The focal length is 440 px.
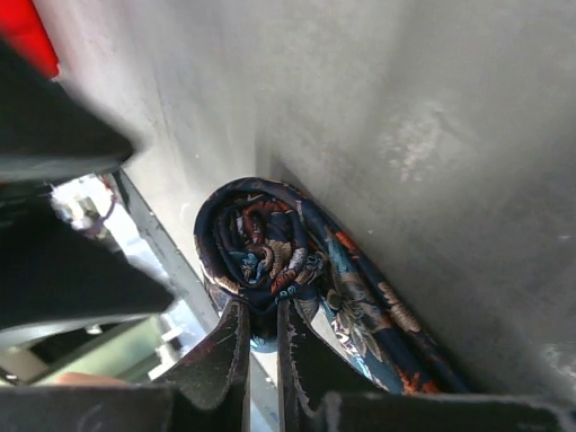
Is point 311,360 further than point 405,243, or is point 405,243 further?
point 405,243

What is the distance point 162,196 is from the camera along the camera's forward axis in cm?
35.1

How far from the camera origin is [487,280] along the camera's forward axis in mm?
92

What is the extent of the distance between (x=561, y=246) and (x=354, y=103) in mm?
52

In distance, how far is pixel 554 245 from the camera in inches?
2.95

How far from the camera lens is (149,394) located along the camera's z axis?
1.30 inches

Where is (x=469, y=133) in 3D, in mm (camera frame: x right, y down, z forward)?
(32, -15, 79)

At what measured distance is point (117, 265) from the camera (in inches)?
8.19

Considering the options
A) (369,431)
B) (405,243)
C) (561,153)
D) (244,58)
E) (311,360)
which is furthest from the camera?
(244,58)

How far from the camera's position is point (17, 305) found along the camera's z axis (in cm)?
19.1

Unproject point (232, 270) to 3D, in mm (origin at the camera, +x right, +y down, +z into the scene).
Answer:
(-18, 18, 143)

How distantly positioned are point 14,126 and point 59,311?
99 millimetres

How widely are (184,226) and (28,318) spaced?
153mm

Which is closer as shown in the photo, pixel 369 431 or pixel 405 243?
pixel 369 431

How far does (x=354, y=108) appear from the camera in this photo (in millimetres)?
103

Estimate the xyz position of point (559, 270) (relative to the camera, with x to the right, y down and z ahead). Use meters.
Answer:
(0.047, 0.009, 0.076)

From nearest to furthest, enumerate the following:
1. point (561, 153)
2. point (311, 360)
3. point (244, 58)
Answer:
point (561, 153) → point (311, 360) → point (244, 58)

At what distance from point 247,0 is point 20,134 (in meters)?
0.071

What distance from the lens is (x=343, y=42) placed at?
0.096 meters

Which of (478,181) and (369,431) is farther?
(478,181)

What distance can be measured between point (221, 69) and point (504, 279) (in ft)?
0.364

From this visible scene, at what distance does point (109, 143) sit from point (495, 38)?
0.338ft

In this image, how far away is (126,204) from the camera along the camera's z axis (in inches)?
20.58
